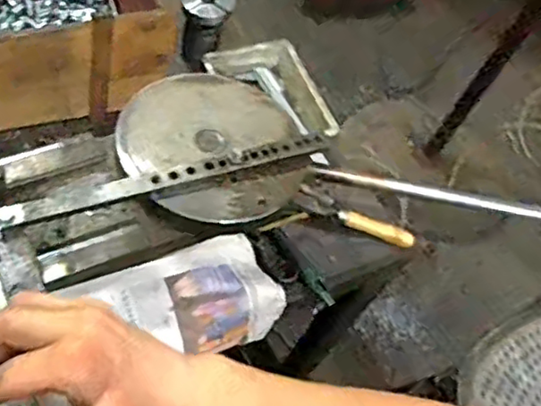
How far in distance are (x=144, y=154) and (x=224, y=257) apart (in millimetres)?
172

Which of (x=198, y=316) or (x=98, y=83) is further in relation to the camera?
(x=98, y=83)

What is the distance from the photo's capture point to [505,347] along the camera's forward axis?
0.816 m

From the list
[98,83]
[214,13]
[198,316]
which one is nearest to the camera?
[198,316]

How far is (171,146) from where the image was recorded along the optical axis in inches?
24.74

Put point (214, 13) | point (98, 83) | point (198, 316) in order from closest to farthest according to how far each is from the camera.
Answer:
1. point (198, 316)
2. point (98, 83)
3. point (214, 13)

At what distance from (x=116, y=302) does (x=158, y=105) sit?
211 millimetres

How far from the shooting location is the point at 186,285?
0.662 m

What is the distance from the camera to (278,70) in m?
0.920

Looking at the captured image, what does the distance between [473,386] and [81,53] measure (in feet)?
1.936

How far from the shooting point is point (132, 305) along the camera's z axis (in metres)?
0.635

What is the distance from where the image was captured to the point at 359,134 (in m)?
1.936

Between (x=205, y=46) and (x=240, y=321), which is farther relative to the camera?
(x=205, y=46)

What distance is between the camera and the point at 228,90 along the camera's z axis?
0.681 m

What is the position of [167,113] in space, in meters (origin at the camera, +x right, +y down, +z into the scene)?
(-0.108, -0.094, 0.648)

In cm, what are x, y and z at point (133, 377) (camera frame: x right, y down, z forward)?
(-6.6, 8.5, 29.8)

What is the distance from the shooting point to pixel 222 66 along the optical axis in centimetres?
86.9

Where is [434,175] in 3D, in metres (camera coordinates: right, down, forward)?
(0.417, -0.077, 1.904)

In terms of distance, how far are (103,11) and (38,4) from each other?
0.092m

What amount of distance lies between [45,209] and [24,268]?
0.184ft

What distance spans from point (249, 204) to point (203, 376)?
0.295 meters

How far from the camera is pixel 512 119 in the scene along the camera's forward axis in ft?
6.462

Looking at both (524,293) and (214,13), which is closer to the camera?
(214,13)
